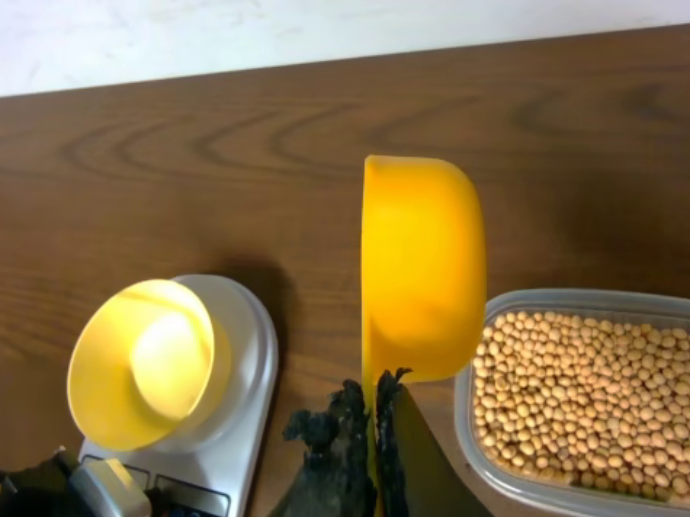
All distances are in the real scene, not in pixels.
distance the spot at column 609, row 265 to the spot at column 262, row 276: 28 centimetres
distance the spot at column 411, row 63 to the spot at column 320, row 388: 33 centimetres
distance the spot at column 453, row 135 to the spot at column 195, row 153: 28 centimetres
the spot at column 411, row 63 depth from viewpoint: 47 centimetres
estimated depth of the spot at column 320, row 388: 37 centimetres
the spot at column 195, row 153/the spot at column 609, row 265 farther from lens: The spot at column 195, row 153
